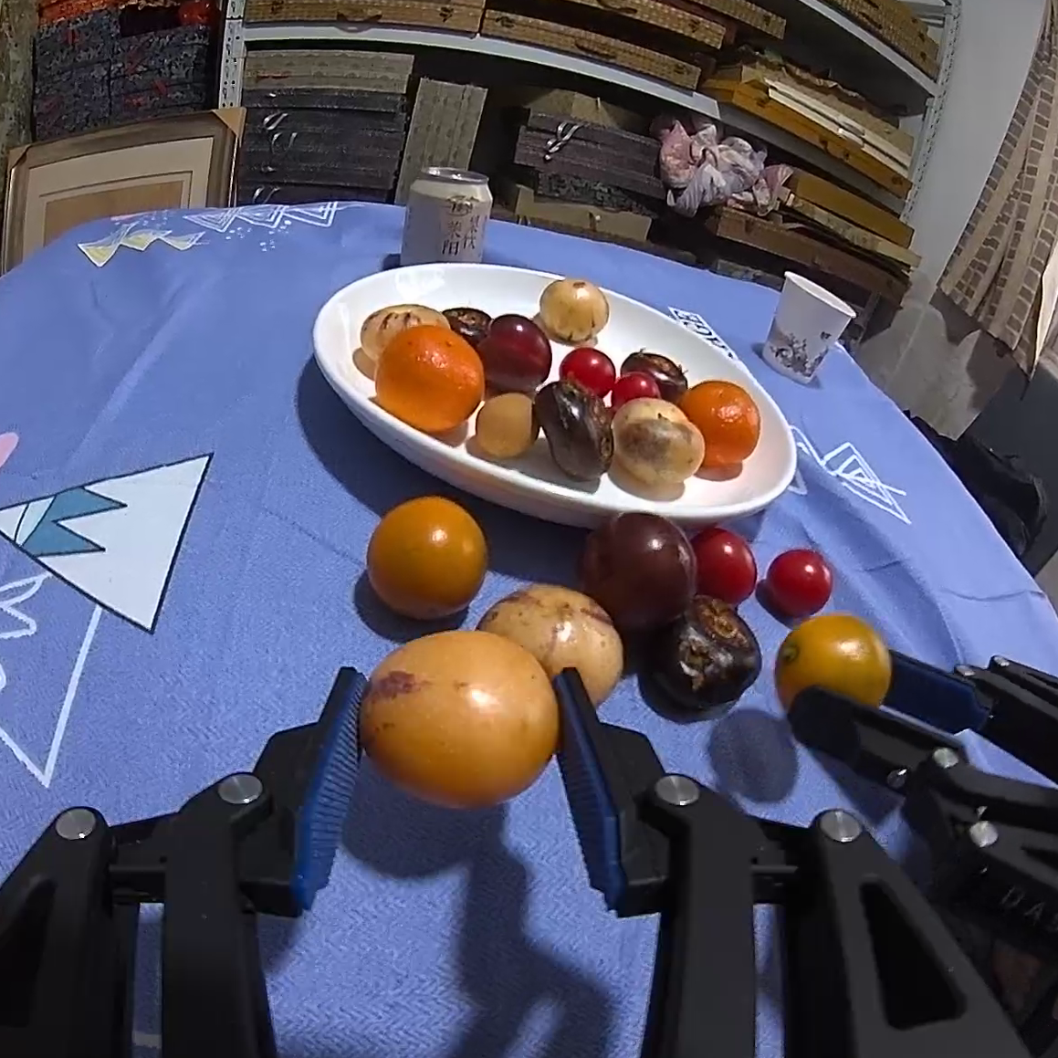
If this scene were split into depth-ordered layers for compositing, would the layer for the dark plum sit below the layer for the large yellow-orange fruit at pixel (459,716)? yes
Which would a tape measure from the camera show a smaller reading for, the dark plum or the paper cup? the dark plum
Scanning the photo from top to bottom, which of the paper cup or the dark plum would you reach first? the paper cup
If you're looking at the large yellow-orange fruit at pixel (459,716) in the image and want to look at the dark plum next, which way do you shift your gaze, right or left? right
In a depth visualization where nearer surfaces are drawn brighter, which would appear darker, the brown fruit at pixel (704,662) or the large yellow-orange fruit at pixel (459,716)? the brown fruit
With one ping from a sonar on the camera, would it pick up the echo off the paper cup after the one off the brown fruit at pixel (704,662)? yes
